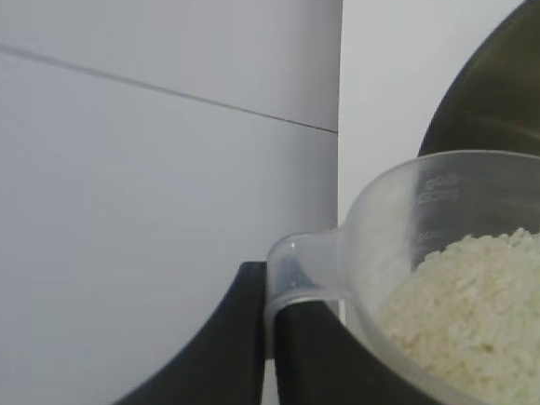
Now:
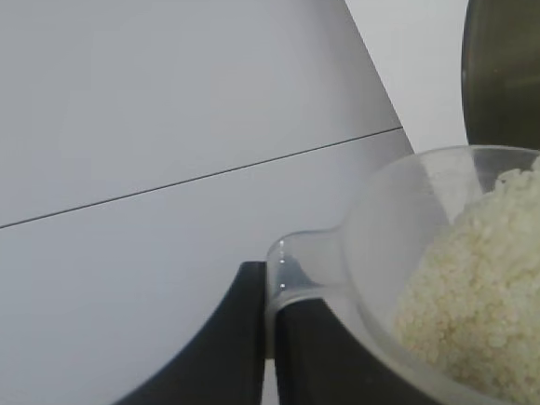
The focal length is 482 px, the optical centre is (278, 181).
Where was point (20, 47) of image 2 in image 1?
out of view
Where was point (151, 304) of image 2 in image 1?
[28, 217]
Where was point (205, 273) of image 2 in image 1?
[98, 205]
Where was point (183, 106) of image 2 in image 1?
[137, 30]
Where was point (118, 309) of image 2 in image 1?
out of view
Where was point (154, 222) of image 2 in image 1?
[62, 134]
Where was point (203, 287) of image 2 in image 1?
[91, 218]
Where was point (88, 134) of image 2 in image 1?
[23, 15]
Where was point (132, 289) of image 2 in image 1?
[13, 194]
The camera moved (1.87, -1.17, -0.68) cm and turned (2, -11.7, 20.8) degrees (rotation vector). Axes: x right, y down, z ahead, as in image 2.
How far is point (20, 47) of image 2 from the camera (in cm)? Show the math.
Match in image 1: out of view, so can't triangulate
Depth by eye ≈ 49.8 cm
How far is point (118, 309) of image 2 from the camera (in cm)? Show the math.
Match in image 1: out of view, so can't triangulate
Depth by eye ≈ 44.3 cm
